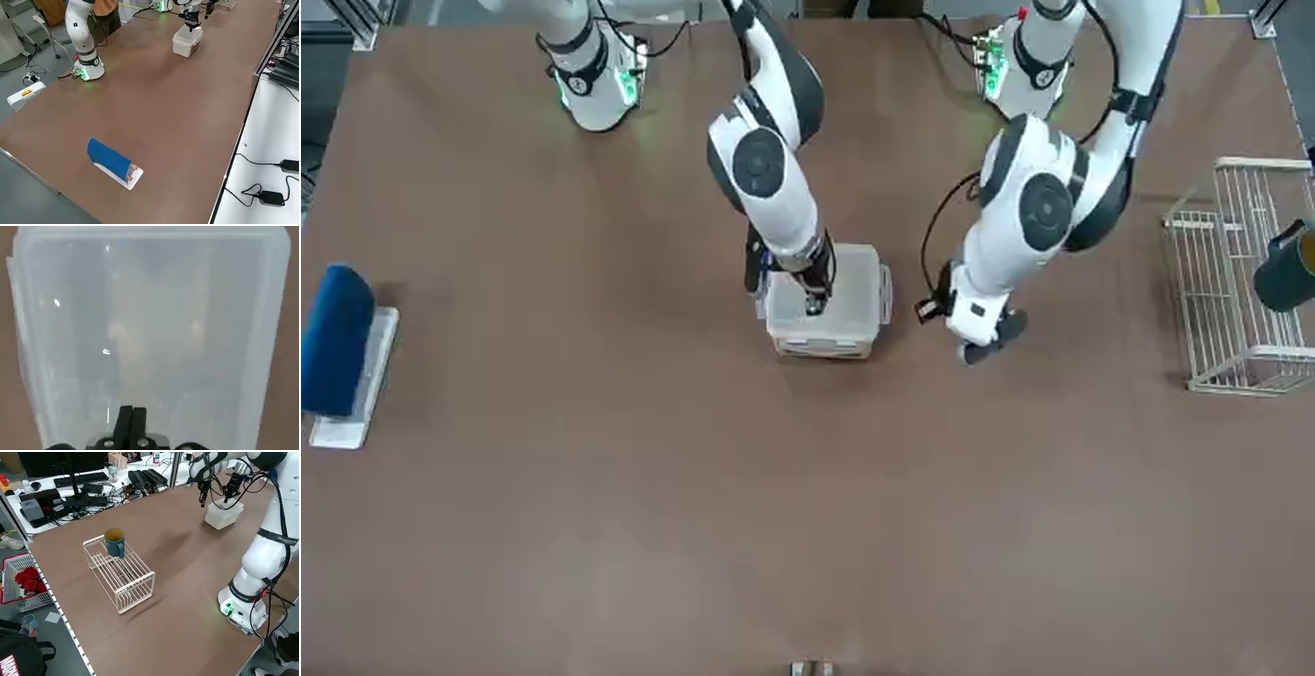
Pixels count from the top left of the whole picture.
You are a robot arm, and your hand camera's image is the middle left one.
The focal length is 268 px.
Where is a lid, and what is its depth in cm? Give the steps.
Location: (143, 324)
Edges: (12, 291), (277, 319)
Span in pixels = sqrt((277 - 12)**2 + (319 - 291)**2) = 266 px
True span ~ 25.4 cm
Distance = focal length * true span / span in pixels = 268 * 25.4 / 266 = 25.6 cm
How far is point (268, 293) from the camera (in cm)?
25.0
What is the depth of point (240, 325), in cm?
26.6
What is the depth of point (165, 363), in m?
0.272
